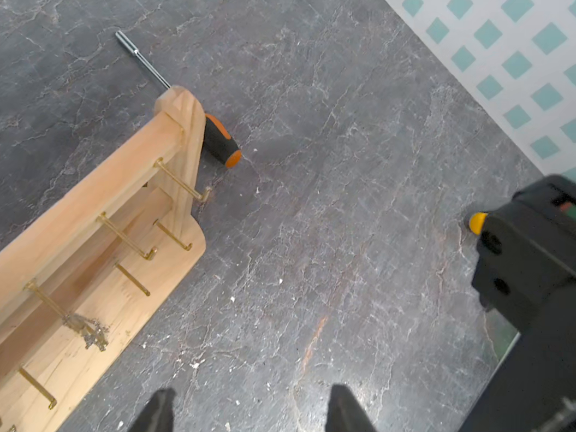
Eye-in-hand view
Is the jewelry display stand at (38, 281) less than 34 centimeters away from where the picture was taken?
yep
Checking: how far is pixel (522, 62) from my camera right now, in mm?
Looks like 573 millimeters.
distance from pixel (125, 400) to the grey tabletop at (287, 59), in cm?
That's roughly 40.7 centimeters.
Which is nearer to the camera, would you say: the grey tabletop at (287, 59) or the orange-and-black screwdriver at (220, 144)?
The orange-and-black screwdriver is closest.
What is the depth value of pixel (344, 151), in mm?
Looks like 462 millimeters.
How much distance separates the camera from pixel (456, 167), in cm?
It's roughly 52.0 centimeters from the lens.
